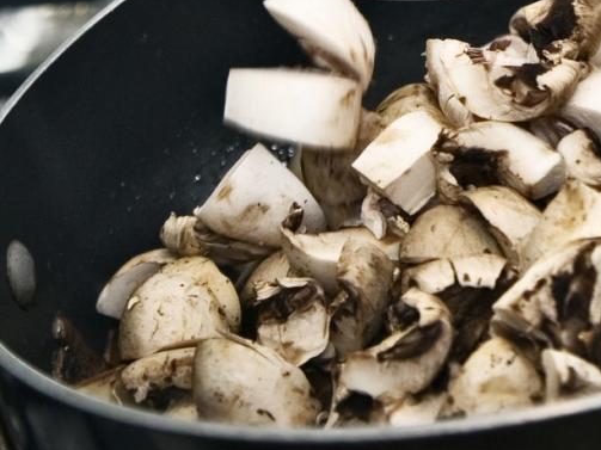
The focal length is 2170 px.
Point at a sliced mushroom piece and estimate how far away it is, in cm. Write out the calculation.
Position in the image: (294, 105)
Edge pixels: (226, 93), (357, 116)
Size in pixels = √((357 - 226)² + (116 - 93)²) = 133 px
True size ≈ 2.9 cm
Depth = focal length × true size / size in pixels = 2170 × 2.9 / 133 = 47.3 cm
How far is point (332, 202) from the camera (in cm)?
52.9
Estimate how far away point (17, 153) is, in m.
0.49
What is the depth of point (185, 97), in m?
0.55
